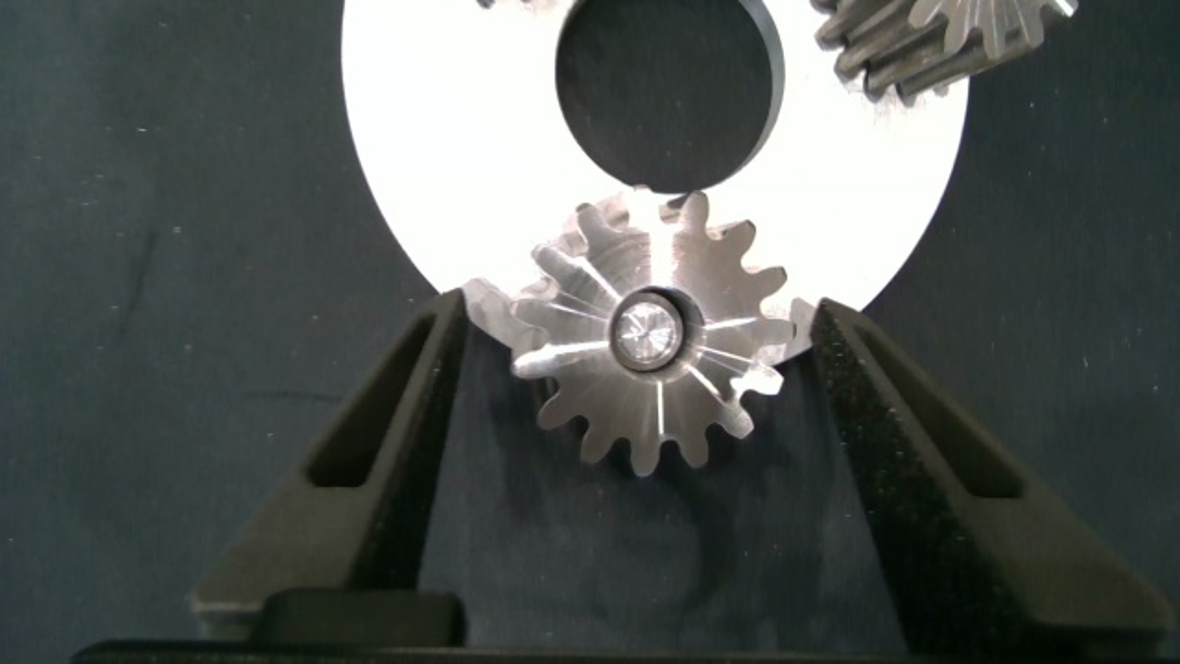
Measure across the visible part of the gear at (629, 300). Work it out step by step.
Physical size ≈ 4.5 cm
Opposite edges: (572, 216), (712, 422)
Size in the image = √((712 − 572)² + (422 − 216)²) = 249 px
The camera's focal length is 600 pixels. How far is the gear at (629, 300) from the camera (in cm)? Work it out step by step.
Distance = focal length × physical size / size in the image = 600 × 4.5 / 249 = 10.8 cm
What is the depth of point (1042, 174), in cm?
15.2
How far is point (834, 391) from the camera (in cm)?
11.4
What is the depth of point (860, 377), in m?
0.102
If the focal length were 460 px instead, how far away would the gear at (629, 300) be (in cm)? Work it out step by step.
Distance = focal length × physical size / size in the image = 460 × 4.5 / 249 = 8.3 cm
